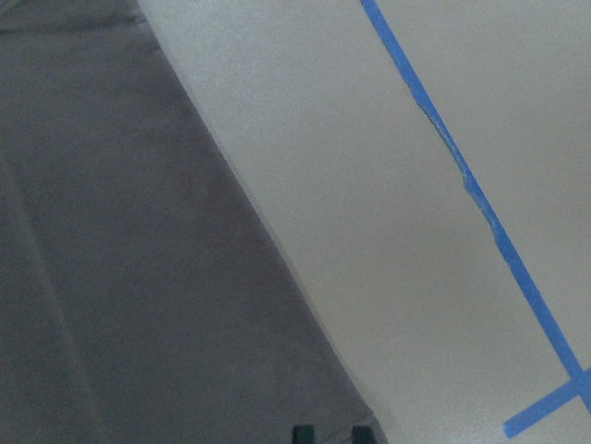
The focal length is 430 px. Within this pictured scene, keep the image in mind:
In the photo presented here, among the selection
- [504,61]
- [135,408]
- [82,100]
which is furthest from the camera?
[504,61]

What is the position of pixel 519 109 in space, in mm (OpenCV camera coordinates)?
(154, -76, 294)

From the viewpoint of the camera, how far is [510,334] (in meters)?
0.27

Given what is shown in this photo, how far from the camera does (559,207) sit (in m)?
0.29

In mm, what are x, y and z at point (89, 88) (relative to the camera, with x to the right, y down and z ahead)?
(-132, -84, 271)

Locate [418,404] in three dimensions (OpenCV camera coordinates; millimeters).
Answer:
(74, 112, 259)

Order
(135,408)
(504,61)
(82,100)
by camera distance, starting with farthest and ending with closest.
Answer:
(504,61), (82,100), (135,408)

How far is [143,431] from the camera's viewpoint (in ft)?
0.80

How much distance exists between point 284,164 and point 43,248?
0.15 meters

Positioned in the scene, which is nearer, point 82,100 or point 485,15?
point 82,100

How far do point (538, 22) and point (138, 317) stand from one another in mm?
338

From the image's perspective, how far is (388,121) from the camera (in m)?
0.28

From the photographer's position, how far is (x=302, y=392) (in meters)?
0.25

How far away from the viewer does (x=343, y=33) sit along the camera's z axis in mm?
292

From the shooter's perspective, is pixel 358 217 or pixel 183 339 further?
pixel 358 217

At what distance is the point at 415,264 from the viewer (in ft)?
0.89

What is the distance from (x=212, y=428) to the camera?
24.7 cm

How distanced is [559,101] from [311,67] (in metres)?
0.17

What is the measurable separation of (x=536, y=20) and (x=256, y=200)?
240mm

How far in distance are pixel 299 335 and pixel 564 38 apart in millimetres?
281

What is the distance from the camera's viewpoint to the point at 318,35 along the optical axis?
0.29 metres

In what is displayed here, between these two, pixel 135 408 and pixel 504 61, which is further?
pixel 504 61

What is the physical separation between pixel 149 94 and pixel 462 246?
0.22 m
